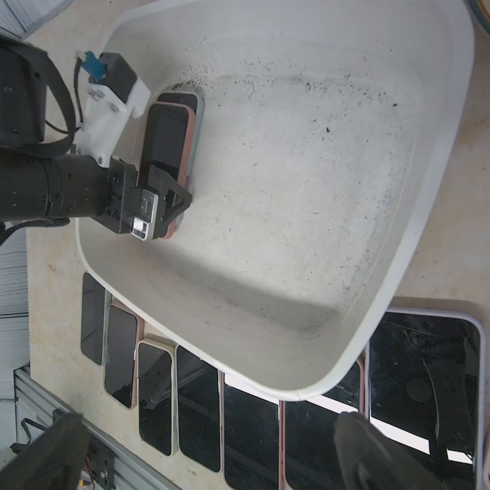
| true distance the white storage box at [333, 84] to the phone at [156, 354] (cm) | 37.4 |
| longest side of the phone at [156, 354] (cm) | 15.9 |
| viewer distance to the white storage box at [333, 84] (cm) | 24.4 |
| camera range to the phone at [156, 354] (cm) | 40.6 |
